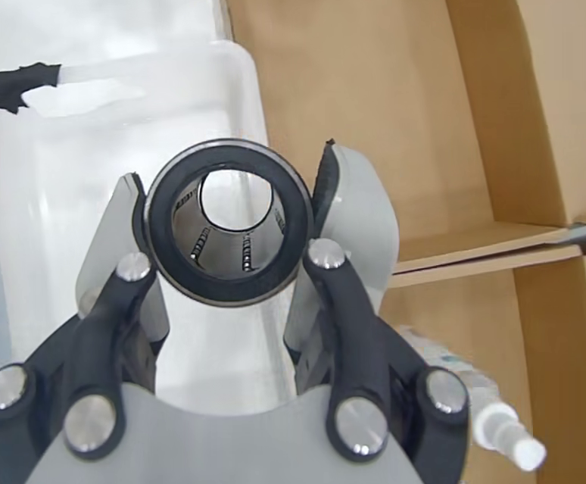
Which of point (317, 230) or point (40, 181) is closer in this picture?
point (317, 230)

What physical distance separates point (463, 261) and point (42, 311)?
0.327m

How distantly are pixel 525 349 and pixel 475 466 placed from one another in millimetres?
109

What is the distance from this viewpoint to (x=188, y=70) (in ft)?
0.711

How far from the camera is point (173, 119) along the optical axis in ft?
0.931

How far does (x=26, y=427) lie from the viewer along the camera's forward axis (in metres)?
0.065

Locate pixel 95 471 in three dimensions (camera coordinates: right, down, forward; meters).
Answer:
(-0.030, 0.035, 0.055)

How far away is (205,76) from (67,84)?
9.1cm

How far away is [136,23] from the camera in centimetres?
27.0

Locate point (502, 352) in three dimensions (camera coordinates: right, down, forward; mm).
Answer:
(177, 93, 345)

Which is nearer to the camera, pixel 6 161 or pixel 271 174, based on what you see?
pixel 271 174

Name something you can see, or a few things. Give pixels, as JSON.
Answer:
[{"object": "metal cylindrical bearing", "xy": [228, 221]}]

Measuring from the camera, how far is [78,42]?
10.40 inches

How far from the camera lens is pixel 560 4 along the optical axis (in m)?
0.276

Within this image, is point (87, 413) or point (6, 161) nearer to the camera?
point (87, 413)

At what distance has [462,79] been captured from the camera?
12.47 inches

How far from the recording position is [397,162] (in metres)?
0.314

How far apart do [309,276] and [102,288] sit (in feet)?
0.161
